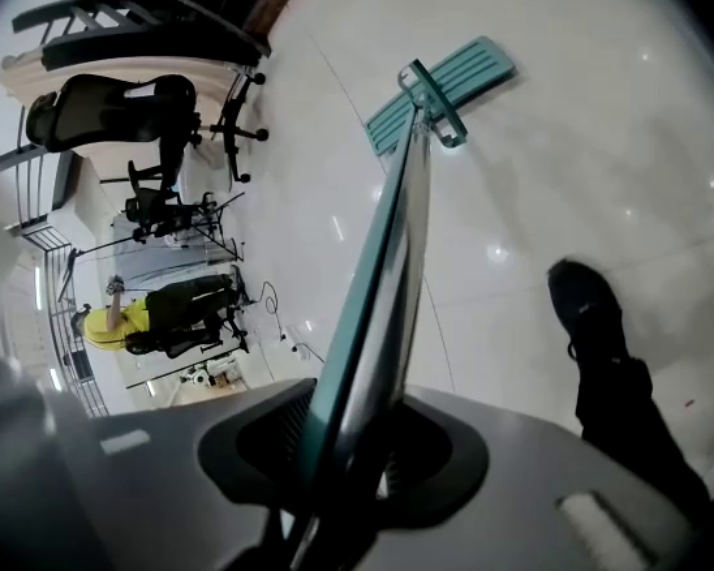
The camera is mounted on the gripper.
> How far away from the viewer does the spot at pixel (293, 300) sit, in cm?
approximately 98.8 cm
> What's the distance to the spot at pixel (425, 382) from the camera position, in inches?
approximately 20.6 in
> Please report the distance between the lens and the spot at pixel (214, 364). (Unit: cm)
approximately 396.6 cm
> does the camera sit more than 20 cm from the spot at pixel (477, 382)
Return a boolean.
true
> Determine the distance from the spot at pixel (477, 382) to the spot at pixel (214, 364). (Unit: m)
approximately 5.482 m
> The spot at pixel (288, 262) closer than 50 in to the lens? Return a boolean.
true
